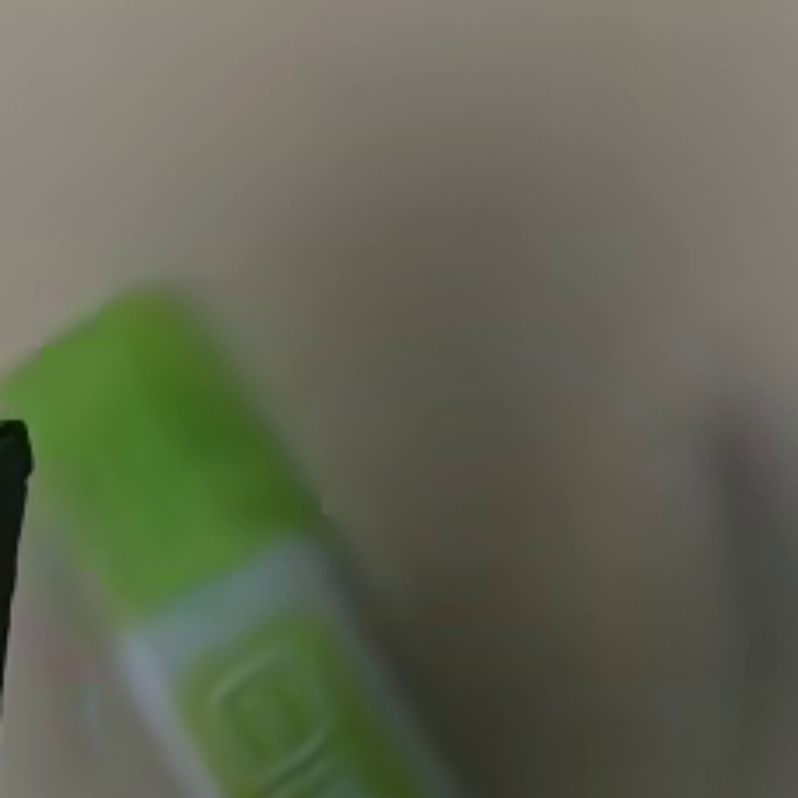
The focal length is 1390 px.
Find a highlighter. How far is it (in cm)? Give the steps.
Pixel: (257, 645)
Edges: (152, 731), (360, 623)
Span in pixels = √((360 − 152)² + (731 − 623)²) = 234 px
Real span ≈ 2.5 cm
Depth = focal length × real span / span in pixels = 1390 × 2.5 / 234 = 14.9 cm
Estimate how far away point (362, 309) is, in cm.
16.3
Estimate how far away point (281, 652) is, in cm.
14.5
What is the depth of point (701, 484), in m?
0.153
